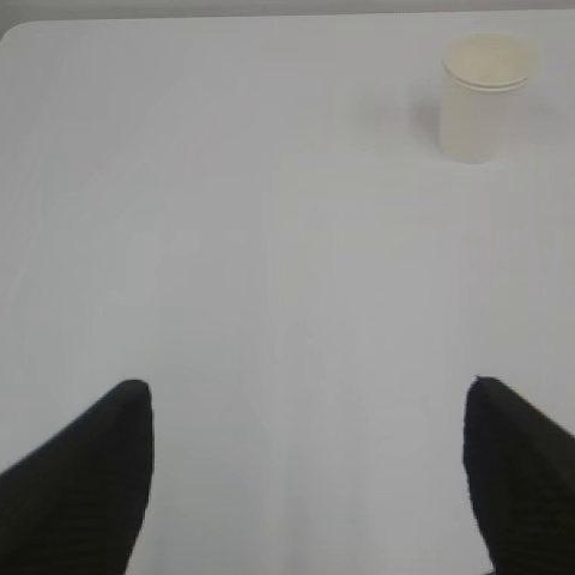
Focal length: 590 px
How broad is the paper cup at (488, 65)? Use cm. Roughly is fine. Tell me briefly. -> The width across the paper cup at (488, 65) works out to 5 cm.
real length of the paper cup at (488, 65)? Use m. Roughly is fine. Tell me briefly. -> In real life, the paper cup at (488, 65) is about 0.10 m long.
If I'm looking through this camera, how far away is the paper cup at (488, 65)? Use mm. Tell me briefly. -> The camera sees the paper cup at (488, 65) at a depth of 482 mm.
